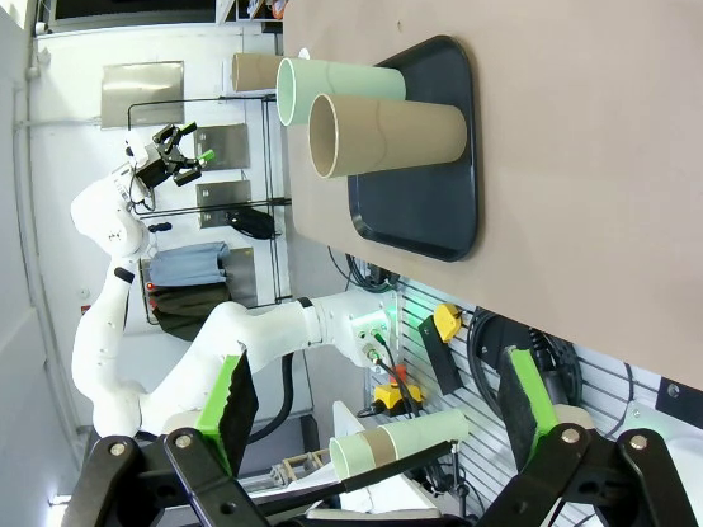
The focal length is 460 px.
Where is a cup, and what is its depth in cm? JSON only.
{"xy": [358, 133], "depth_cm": 42.4}
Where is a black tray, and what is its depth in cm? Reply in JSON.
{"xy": [420, 210], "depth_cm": 60.1}
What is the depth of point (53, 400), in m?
3.756
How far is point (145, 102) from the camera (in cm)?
378.8
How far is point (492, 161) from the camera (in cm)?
46.2
